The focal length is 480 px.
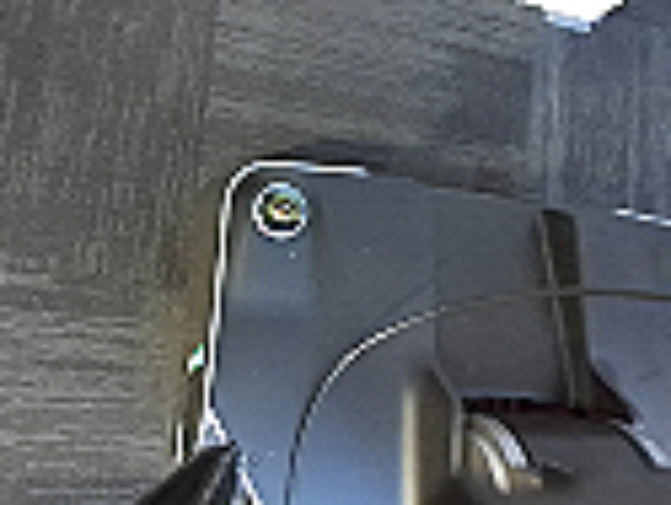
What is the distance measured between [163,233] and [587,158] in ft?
2.64

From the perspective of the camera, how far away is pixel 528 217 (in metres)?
0.64

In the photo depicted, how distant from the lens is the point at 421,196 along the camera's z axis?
21.18 inches

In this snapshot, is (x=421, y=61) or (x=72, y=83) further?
(x=421, y=61)

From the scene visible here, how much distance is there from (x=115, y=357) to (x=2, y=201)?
0.26 meters

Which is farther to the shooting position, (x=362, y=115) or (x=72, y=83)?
(x=362, y=115)

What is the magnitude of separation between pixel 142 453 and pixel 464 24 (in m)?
0.90

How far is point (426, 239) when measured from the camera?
1.731ft

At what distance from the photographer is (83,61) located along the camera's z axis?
0.68 m

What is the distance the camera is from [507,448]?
0.41m

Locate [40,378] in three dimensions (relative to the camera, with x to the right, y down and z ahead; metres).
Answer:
(-0.397, 0.170, 0.610)

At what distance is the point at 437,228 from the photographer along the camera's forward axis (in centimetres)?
58.4

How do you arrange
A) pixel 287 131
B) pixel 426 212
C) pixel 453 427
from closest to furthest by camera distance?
pixel 453 427, pixel 426 212, pixel 287 131

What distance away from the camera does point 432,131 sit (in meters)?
0.86

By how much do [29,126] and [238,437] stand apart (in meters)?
0.54

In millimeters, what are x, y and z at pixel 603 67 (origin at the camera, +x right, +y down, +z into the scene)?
(533, -370, 1017)

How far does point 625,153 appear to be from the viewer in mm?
1009

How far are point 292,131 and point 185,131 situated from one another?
0.17 meters

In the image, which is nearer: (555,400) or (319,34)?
(555,400)

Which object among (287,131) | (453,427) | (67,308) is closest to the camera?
(453,427)

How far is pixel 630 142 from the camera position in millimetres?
1016

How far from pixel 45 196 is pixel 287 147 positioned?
361 millimetres

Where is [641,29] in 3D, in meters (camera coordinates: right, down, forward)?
(0.632, -0.462, 1.064)
